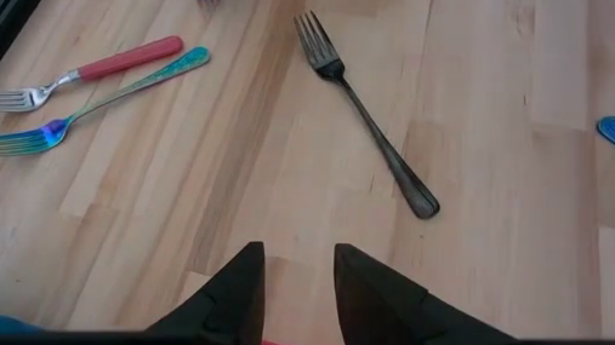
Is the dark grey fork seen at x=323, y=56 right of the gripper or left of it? Right, no doubt.
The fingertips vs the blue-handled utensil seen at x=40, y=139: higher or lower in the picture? In the picture, the fingertips appear lower than the blue-handled utensil seen at x=40, y=139.
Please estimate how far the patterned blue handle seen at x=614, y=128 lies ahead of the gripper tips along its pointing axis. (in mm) About 206 millimeters.
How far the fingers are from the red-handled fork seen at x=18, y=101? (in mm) The red-handled fork seen at x=18, y=101 is 353 millimeters away.
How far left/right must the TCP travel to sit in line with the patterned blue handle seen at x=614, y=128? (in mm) That's 254 millimeters right.
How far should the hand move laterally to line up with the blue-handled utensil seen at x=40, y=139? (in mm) About 208 millimeters left, I think.
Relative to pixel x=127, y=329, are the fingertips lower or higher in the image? In the image, the fingertips appear higher than pixel x=127, y=329.
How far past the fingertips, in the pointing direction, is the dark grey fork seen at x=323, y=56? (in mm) 270 millimeters along the approach axis.
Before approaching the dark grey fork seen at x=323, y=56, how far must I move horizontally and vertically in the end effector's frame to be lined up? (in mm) Shift 33 millimeters right and 55 millimeters up.
